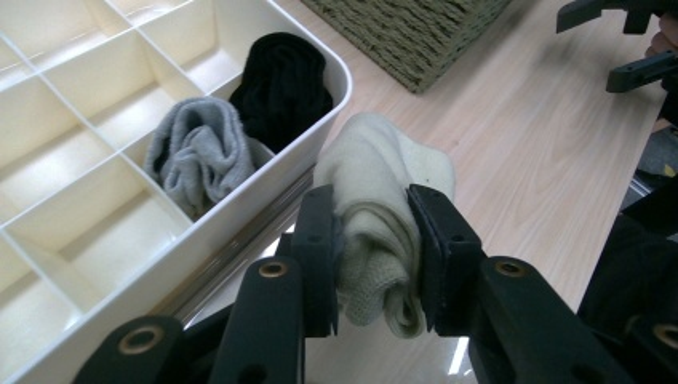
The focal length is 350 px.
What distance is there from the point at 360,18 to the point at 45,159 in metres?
0.243

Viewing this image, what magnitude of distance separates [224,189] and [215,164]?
0.040 feet

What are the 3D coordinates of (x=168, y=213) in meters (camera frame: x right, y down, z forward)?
(-0.103, 0.014, 0.210)

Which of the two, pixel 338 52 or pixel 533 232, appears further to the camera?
pixel 338 52

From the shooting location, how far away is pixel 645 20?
0.324 metres

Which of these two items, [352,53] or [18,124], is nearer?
[18,124]

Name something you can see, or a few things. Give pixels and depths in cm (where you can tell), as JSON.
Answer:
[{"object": "cream sock", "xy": [373, 240]}, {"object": "box", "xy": [264, 172], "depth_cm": 16.0}]

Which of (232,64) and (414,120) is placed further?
(414,120)

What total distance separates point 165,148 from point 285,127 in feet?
0.203

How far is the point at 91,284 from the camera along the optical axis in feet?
0.621

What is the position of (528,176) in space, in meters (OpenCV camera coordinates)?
(0.163, -0.012, 0.295)

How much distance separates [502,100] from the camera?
0.325 meters

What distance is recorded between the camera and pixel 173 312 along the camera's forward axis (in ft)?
0.637

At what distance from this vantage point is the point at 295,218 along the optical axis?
0.759 feet

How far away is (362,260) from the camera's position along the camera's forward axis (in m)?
0.086

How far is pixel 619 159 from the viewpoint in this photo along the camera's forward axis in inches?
13.03

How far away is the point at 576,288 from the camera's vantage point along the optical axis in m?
0.263
